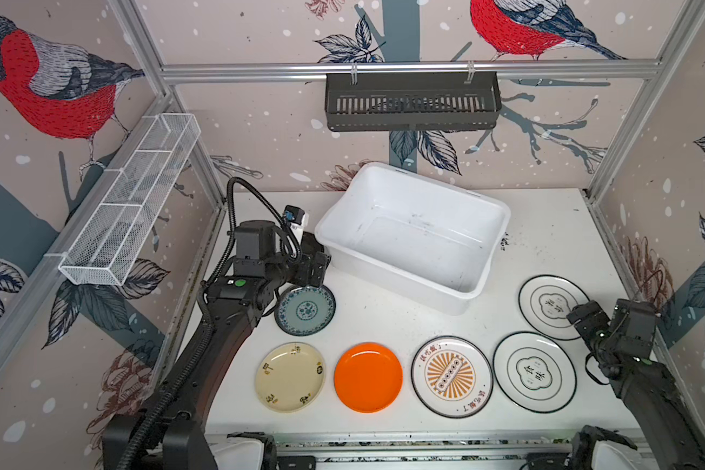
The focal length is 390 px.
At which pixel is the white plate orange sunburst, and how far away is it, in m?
(451, 374), 0.870 m
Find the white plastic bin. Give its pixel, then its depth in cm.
(428, 239), 112.8 cm
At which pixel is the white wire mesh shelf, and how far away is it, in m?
(142, 171), 0.854 m
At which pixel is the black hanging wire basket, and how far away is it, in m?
(395, 101), 1.071 m
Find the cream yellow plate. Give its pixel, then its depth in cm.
(291, 373), 87.6 cm
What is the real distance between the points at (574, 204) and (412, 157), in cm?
52.3
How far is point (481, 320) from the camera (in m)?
0.962
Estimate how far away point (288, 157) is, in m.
1.183
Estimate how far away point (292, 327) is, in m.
0.950
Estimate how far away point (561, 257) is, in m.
1.087
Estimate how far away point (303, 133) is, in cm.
111.7
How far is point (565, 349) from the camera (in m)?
0.903
